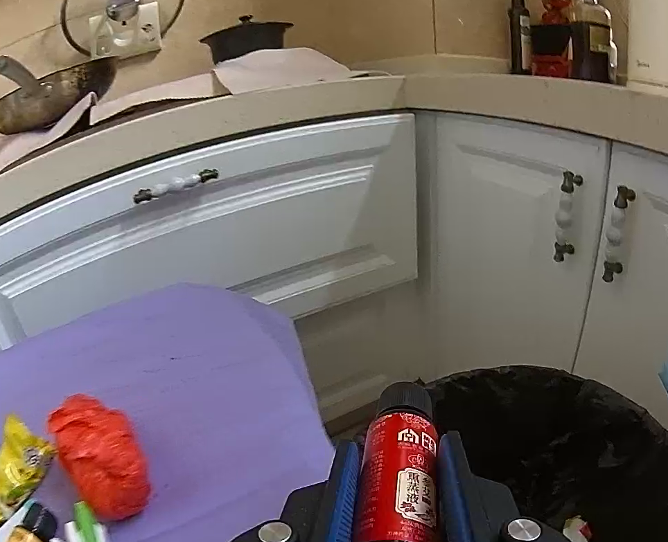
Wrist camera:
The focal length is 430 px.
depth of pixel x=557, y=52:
75.4 cm.
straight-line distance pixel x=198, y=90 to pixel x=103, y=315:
41.4 cm.
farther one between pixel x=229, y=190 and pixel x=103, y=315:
Pixel x=229, y=190.
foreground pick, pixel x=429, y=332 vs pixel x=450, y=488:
Pixel x=450, y=488.
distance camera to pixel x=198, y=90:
61.9 cm.
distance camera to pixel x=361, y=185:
67.6 cm.
